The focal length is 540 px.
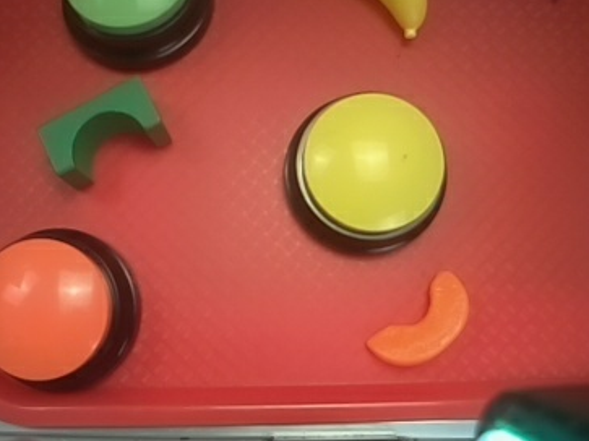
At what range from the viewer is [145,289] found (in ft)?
0.95

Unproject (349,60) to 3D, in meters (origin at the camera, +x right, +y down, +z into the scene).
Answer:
(0.032, -0.091, 0.317)

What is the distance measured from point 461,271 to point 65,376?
218 millimetres

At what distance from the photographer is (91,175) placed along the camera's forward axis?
0.30 m

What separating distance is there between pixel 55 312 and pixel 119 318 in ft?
0.10

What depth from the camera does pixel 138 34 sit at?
295 mm

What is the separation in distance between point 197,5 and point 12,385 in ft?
0.76

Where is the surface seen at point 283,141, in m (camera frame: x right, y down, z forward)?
(-0.006, -0.044, 0.307)

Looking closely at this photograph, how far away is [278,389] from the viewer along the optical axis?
0.931 ft

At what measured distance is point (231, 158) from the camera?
30.4 cm

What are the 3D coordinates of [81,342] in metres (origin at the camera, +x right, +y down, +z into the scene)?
(-0.102, 0.058, 0.249)

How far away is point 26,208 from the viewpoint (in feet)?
0.97

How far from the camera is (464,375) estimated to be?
0.29 m

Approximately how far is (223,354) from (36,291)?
100mm

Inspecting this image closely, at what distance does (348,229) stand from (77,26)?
18.4cm

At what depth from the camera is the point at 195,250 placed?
0.965ft

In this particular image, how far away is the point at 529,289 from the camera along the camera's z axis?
29.8cm

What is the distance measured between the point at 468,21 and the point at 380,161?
0.380ft
